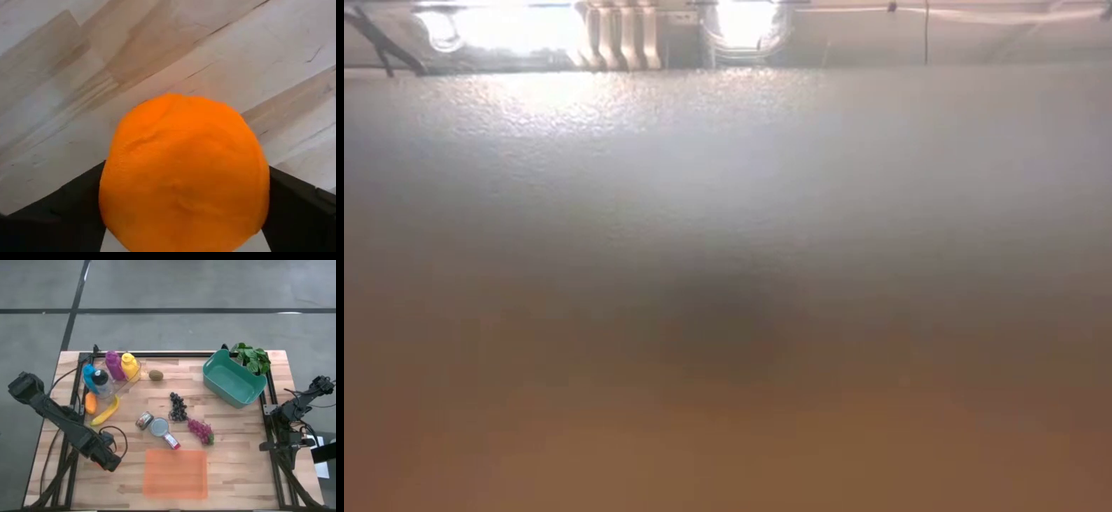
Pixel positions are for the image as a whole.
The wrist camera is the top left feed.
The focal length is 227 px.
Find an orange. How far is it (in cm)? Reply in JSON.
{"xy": [185, 174], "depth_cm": 7.8}
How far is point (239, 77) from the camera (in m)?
0.11
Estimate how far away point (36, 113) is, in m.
0.12
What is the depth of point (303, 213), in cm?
6.7
